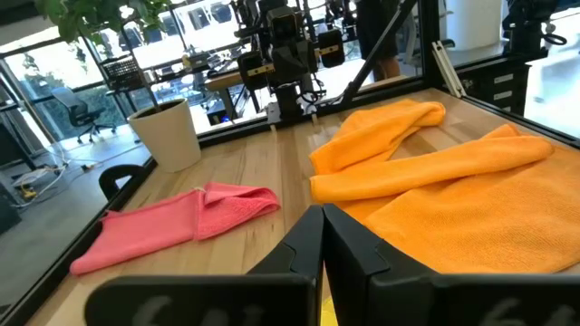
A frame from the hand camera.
1. The pink towel at pixel (196, 215) lands on which side, right or left, if the image is flipped side-to-side?
a: left b: right
b
2. Which side should I shove the orange towel at pixel (472, 205) from, right or left, so it slides out of the frame across the closer side edge?
a: left b: right
a
